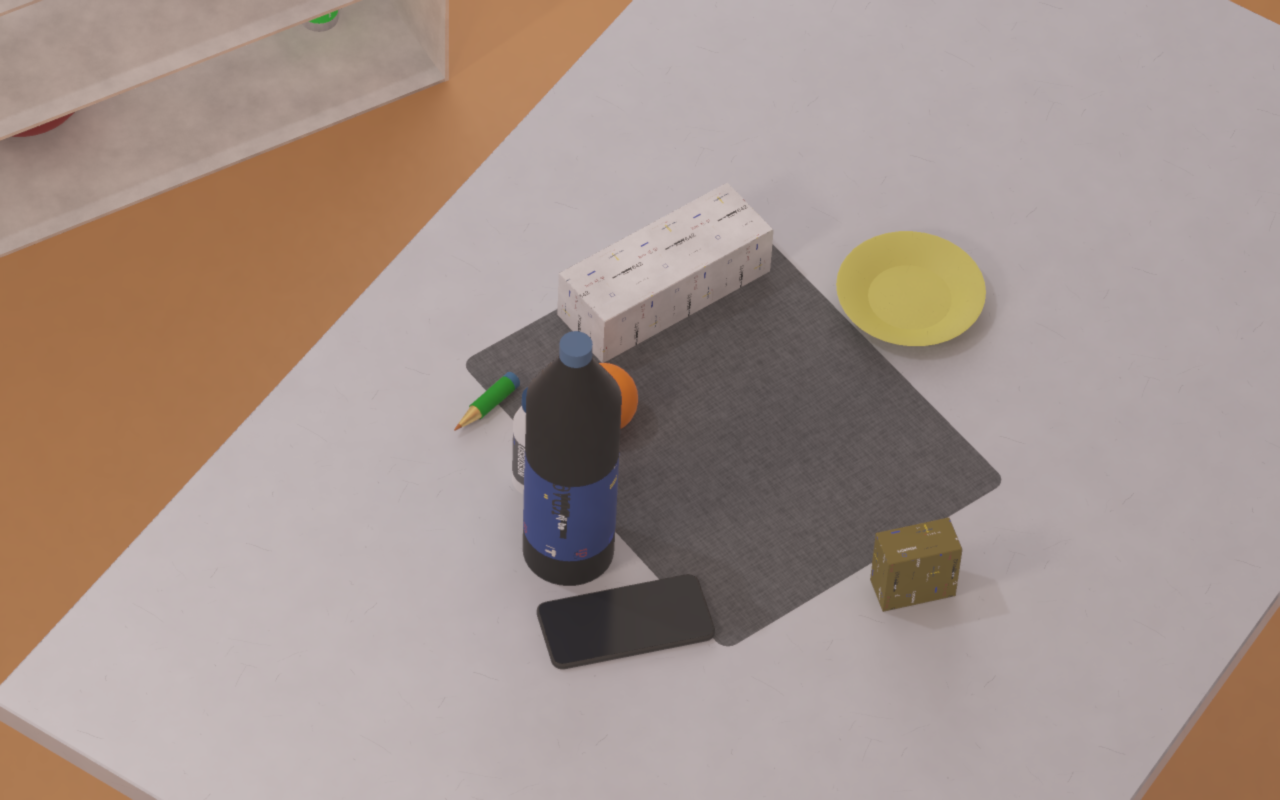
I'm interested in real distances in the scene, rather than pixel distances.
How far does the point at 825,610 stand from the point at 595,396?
0.35 metres

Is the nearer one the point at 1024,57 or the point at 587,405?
the point at 587,405

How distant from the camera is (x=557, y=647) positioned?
172.51 inches

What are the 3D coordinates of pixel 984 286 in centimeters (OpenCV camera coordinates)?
(34.4, -11.3, 466.2)

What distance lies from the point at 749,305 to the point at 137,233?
1284 millimetres

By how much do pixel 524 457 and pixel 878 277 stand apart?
0.45m

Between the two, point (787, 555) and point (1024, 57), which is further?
point (1024, 57)

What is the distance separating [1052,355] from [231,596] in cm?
85.7

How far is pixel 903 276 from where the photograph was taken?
15.372ft

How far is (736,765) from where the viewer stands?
431.6cm

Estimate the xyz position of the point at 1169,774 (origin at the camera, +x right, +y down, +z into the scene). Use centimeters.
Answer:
(59.8, 42.3, 527.0)

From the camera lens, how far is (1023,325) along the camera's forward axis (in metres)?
4.66

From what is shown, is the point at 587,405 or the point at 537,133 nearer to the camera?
the point at 587,405

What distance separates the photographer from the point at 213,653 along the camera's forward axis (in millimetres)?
4374

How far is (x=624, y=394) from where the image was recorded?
14.804ft

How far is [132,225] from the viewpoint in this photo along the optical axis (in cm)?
572.2

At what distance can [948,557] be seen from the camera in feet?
14.40

